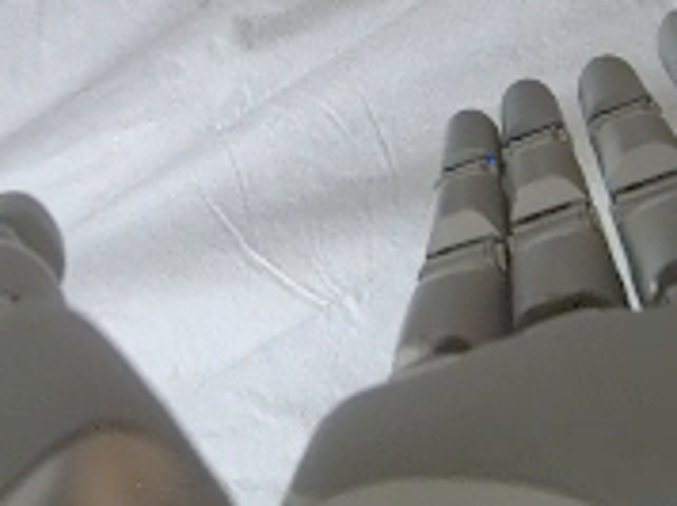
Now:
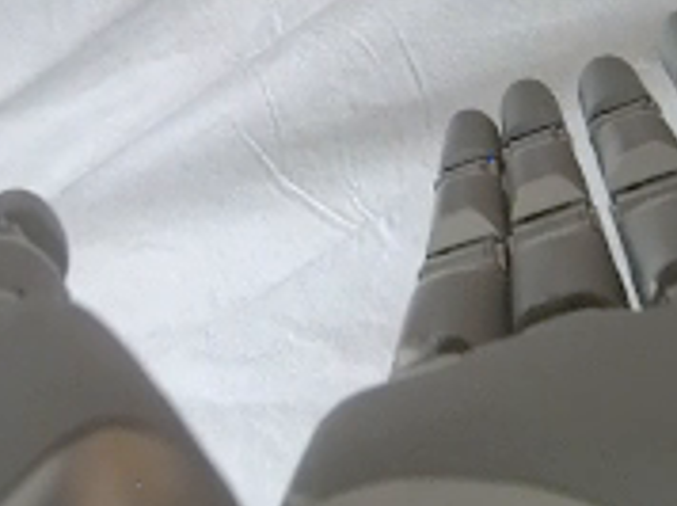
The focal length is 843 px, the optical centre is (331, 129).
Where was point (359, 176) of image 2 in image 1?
[327, 251]
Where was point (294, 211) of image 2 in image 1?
[262, 284]
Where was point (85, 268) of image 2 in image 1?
hidden
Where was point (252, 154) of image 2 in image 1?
[220, 224]
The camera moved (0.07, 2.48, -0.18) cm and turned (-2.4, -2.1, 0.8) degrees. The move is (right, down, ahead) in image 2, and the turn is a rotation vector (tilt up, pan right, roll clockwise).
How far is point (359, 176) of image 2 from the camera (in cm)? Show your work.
Same point in image 1: (327, 251)
Lens distortion: small, but non-square pixels can throw off triangulation
Estimated depth ≈ 66.1 cm
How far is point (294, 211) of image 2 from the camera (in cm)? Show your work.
Same point in image 1: (262, 284)
Lens distortion: small, but non-square pixels can throw off triangulation
Estimated depth ≈ 68.3 cm
